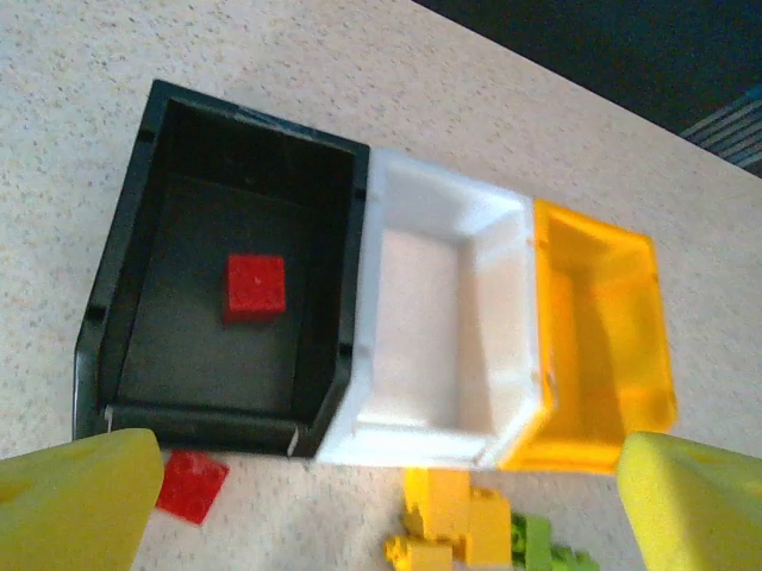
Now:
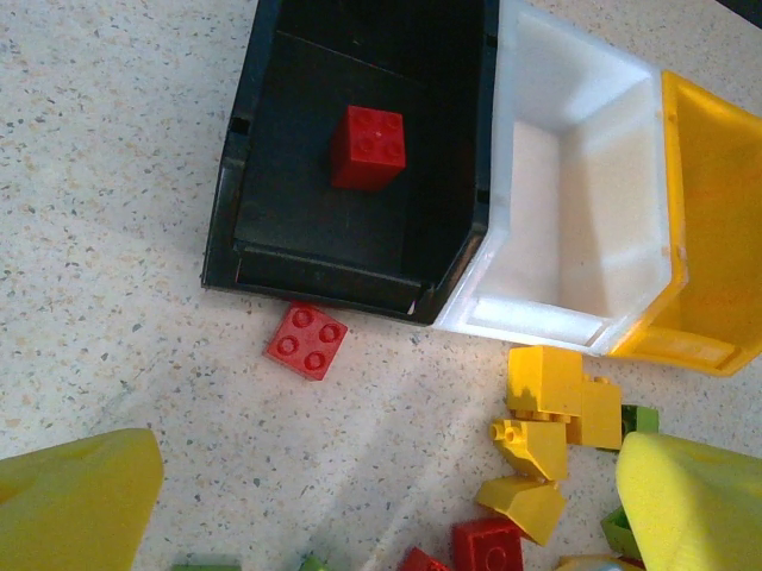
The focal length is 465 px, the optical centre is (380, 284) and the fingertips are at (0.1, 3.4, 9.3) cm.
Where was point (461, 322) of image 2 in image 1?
[344, 453]
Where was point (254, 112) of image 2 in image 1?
[111, 296]
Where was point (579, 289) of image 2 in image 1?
[471, 403]
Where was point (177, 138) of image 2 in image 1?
[66, 288]
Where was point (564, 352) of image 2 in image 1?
[450, 473]
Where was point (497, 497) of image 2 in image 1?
out of view
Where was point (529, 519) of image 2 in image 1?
out of view
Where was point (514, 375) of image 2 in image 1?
[407, 493]
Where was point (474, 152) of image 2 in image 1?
[339, 306]
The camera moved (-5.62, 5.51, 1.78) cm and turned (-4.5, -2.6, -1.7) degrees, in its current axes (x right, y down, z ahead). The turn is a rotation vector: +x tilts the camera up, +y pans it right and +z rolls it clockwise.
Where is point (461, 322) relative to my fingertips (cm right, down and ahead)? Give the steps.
Same point in image 1: (344, 453)
Lens distortion: small
Corrected for the turn = (344, 453) rotated by (4.5, 2.6, 1.7) degrees = (361, 412)
Disparity in x = 361 - 461 = -100 px
Pixels from centre = 361 - 380 = -19 px
Depth = (focal length · move right - pixels from centre · move ahead) / disparity = (465 · (-5.62) - (-19) · 1.78) / (-100) = (-2613.3 - (-33.82)) / (-100) = -2579.48 / (-100) = 25.8 cm
Right of the camera = (x - centre x) · depth / focal length = (461 - 380) · 25.8 / 465 = 4.5 cm
Down from the camera = (y - centre y) · depth / focal length = (322 - 284) · 25.8 / 465 = 2.1 cm
Offset = (right, down, depth) - fingertips = (4.5, 2.1, 25.8) - (0.1, 3.4, 9.3) = (4.4, -1.3, 16.5) cm
Is that point where the fingertips would close? no
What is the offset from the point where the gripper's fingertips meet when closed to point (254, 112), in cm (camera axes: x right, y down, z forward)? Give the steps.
Same point in image 1: (111, 296)
Lens distortion: small
Corrected for the turn = (111, 296) rotated by (4.5, 2.6, 1.7) degrees = (138, 252)
Disparity in y = 252 - 112 = 140 px
Pixels from centre = 252 - 284 = -32 px
Depth = (focal length · move down - pixels from centre · move ahead) / disparity = (465 · 5.51 - (-32) · 1.78) / 140 = (2562.15 - (-56.96)) / 140 = 2619.11 / 140 = 18.7 cm
Right of the camera = (x - centre x) · depth / focal length = (254 - 380) · 18.7 / 465 = -5.1 cm
Down from the camera = (y - centre y) · depth / focal length = (112 - 284) · 18.7 / 465 = -6.9 cm
Offset = (right, down, depth) - fingertips = (-5.1, -6.9, 18.7) - (0.1, 3.4, 9.3) = (-5.2, -10.3, 9.4) cm
Is that point where the fingertips would close? no
